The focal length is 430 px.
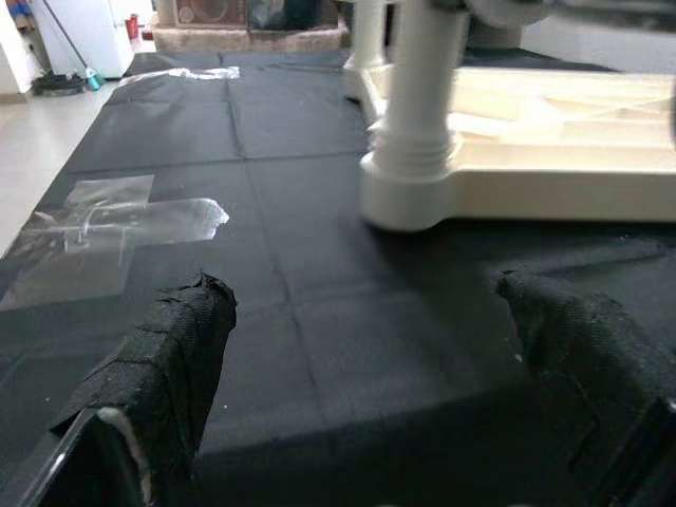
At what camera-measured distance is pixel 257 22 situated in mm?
1101

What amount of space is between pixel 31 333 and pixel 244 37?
1.105 m

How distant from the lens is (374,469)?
15.6 cm

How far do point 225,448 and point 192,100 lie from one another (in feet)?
1.514

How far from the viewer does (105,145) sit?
1.283ft

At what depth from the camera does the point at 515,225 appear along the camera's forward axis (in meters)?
0.285

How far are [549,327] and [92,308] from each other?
20.6cm

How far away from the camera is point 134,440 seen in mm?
61

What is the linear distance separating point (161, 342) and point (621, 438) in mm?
73

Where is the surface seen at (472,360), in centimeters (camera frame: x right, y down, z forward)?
(5.8, 4.6, 18.8)

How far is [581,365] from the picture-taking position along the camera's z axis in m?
0.073

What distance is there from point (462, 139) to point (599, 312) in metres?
0.224

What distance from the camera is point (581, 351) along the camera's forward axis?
7.3 centimetres

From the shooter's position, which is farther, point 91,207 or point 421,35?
point 91,207

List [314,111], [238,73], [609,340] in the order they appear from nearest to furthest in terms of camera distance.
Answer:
[609,340], [314,111], [238,73]

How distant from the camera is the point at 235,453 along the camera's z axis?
152 millimetres

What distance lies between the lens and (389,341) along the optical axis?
19.6cm

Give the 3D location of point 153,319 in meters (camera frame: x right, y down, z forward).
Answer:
(-0.034, 0.011, 0.077)

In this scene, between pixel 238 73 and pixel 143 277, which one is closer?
pixel 143 277

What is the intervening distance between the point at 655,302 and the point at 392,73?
0.183 m

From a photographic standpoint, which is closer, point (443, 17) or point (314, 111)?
point (443, 17)

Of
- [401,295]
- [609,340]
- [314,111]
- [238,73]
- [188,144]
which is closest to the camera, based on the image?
[609,340]

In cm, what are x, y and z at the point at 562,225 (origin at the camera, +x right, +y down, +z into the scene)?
(14.9, -2.1, 28.7)
